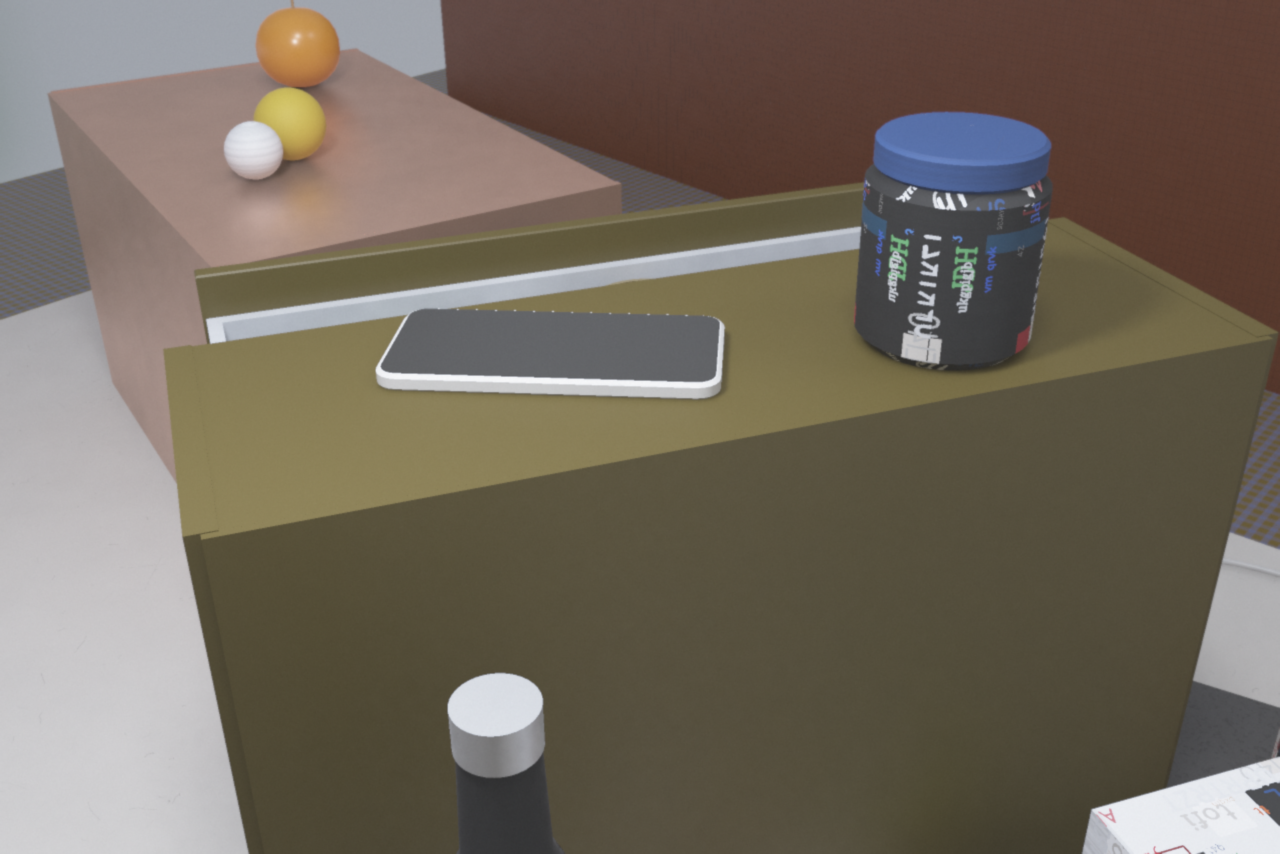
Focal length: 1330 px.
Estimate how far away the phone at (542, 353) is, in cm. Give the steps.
True size ≈ 15.0 cm
Endpoints: (387, 349), (722, 358)
Apparent size = sqrt((722 - 387)^2 + (358 - 349)^2) = 335 px
Depth = focal length * true size / apparent size = 1330 * 15.0 / 335 = 59.6 cm
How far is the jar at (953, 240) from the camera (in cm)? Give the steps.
True size ≈ 11.5 cm
Endpoints: (944, 369), (963, 113)
Apparent size = sqrt((963 - 944)^2 + (369 - 113)^2) = 257 px
Depth = focal length * true size / apparent size = 1330 * 11.5 / 257 = 59.5 cm
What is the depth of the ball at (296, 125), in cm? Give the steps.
True size ≈ 5.0 cm
Endpoints: (271, 92), (315, 150)
Apparent size = sqrt((315 - 271)^2 + (150 - 92)^2) = 73 px
Depth = focal length * true size / apparent size = 1330 * 5.0 / 73 = 91.1 cm
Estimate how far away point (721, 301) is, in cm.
66.0
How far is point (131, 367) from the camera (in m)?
1.162
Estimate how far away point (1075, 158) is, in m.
3.476
